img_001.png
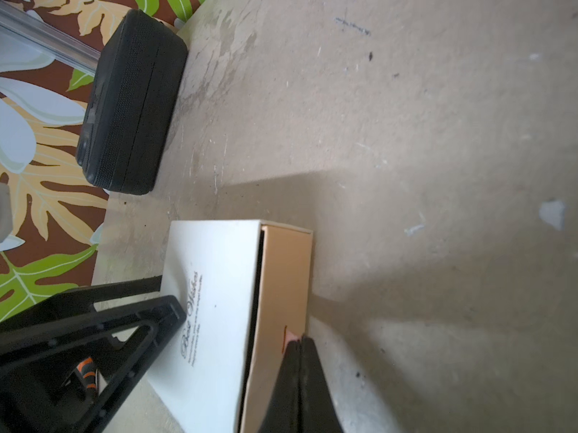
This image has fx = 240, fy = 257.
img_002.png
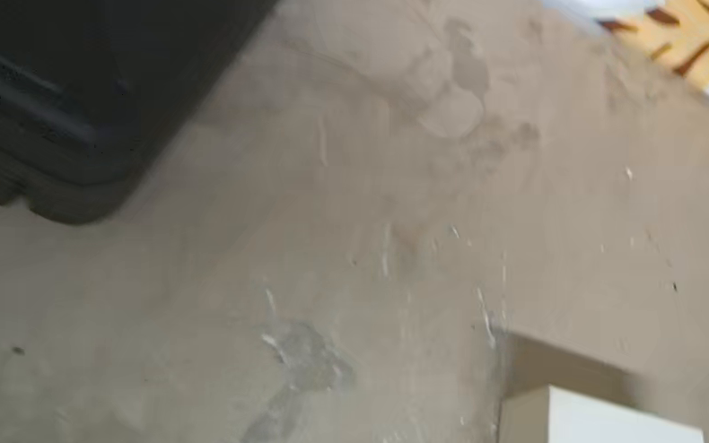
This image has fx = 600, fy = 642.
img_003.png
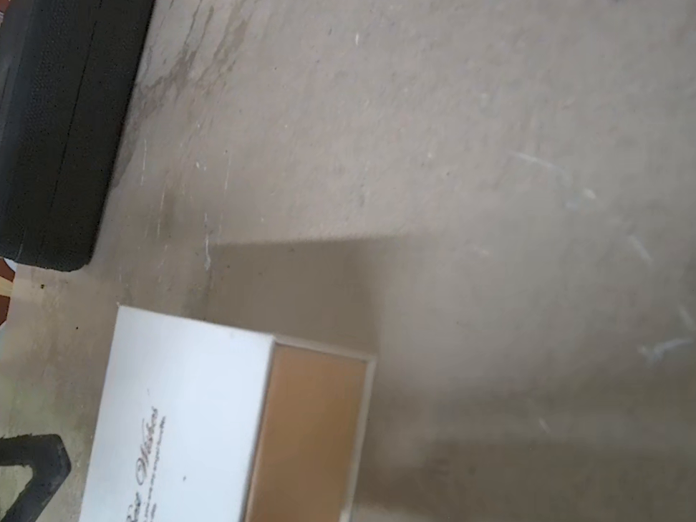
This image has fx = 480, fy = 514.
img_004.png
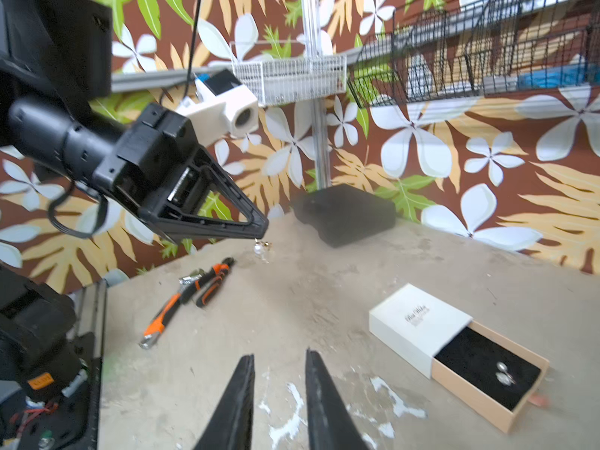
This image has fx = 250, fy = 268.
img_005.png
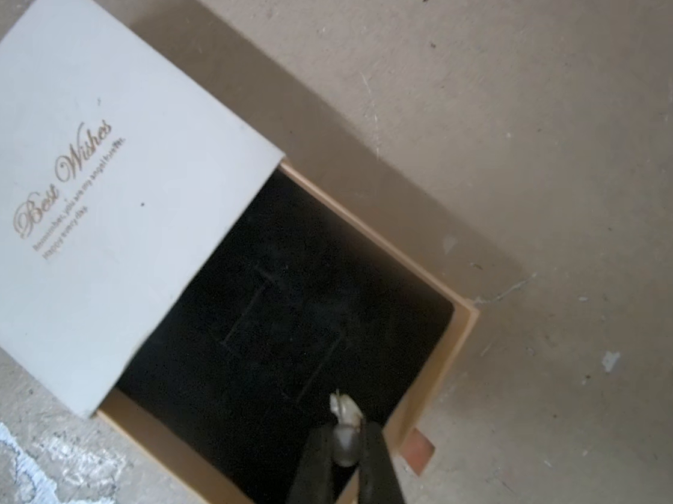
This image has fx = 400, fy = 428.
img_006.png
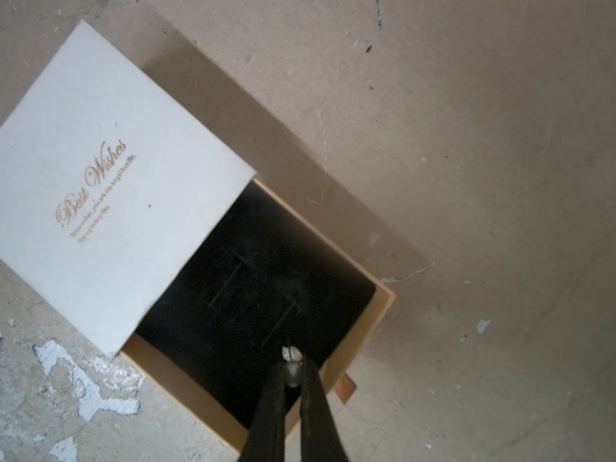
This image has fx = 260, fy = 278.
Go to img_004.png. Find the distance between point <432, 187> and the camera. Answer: 64.8 cm
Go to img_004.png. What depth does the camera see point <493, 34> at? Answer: 45.6 cm
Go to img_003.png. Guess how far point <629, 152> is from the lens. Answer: 9.9 cm
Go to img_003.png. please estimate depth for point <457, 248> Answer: 11.7 cm
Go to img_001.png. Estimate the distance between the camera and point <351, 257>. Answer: 10.6 cm
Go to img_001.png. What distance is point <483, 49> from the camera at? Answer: 8.4 cm
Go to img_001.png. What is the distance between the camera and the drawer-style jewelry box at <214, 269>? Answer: 11.6 cm
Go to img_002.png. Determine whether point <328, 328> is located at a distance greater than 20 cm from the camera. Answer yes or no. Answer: yes
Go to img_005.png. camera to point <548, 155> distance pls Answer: 15.6 cm
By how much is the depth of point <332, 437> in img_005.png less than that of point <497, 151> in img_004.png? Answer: 43.1 cm
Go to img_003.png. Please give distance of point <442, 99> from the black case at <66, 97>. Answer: 24.9 cm
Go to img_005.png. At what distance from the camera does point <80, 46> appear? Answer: 12.1 cm
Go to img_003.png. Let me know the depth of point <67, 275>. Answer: 33.8 cm
